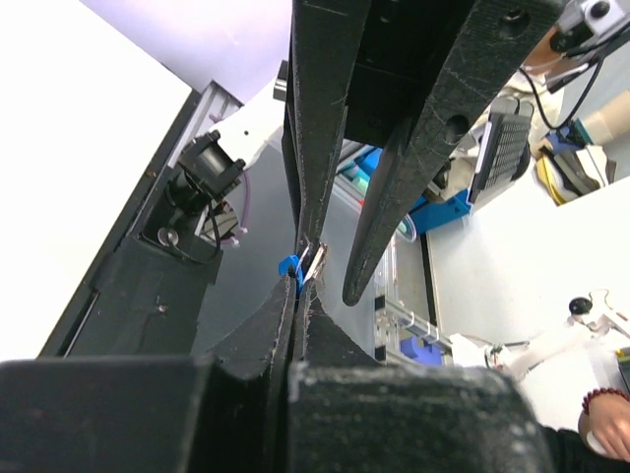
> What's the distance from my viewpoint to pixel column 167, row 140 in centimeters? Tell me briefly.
That's 63.4 cm.
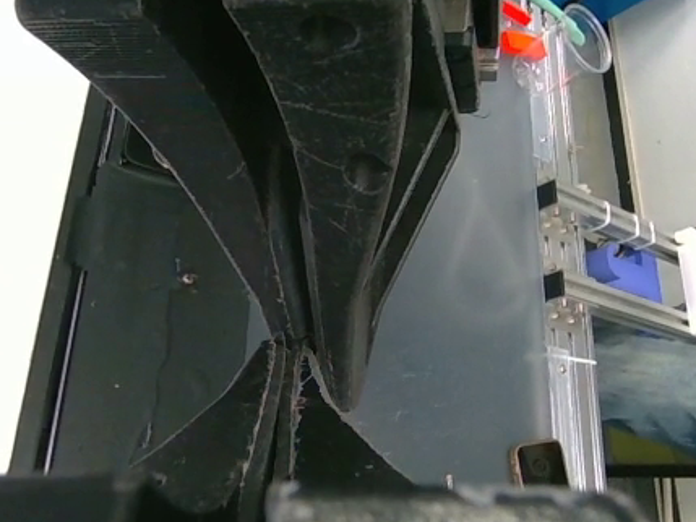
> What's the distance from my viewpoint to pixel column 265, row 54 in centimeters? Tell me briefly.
That's 8.9 cm.
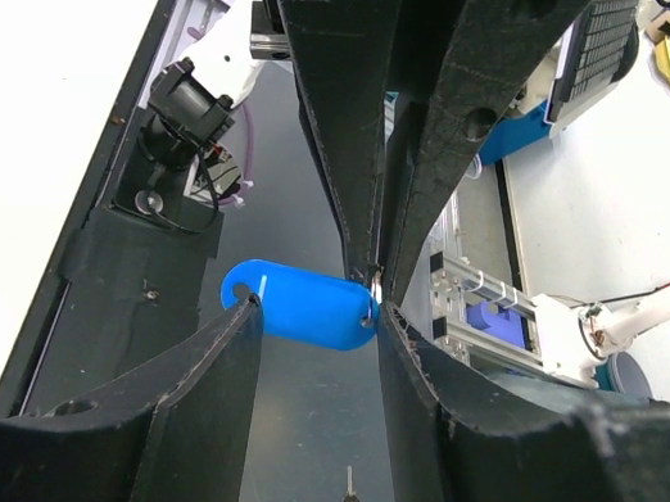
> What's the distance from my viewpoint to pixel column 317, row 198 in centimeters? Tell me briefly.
That's 73.9 cm.
